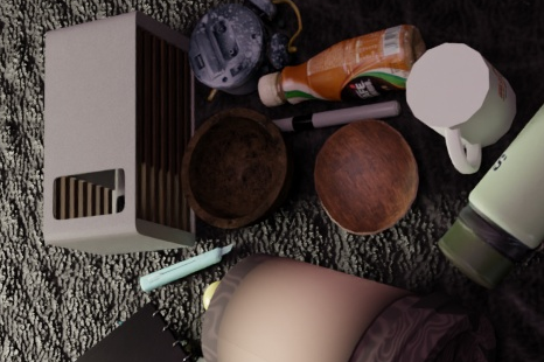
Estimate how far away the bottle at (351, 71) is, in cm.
104.7
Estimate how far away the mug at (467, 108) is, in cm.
96.5
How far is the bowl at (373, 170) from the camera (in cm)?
103.9
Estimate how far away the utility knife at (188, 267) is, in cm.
114.3
